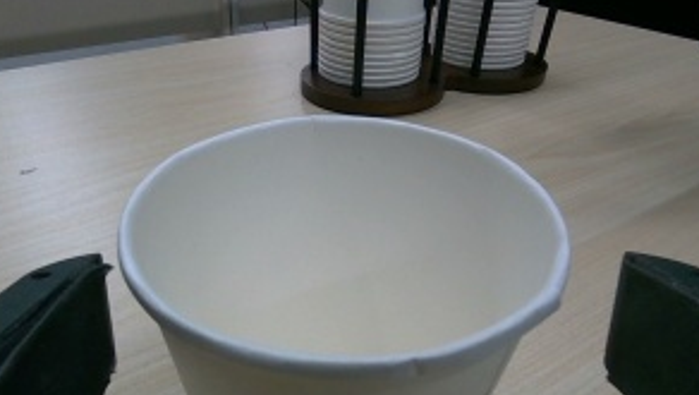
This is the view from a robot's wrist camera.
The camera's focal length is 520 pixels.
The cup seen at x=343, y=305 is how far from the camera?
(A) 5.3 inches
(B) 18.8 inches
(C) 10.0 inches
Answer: A
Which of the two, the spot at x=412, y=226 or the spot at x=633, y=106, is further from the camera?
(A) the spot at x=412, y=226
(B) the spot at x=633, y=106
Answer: B
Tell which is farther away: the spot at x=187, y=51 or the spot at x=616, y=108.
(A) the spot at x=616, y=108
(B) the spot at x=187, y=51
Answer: B
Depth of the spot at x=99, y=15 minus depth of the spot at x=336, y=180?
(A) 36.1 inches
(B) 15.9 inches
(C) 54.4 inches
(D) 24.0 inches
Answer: C
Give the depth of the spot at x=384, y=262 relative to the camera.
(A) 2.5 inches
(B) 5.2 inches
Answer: B
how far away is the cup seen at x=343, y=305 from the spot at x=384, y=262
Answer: 0.6 inches.
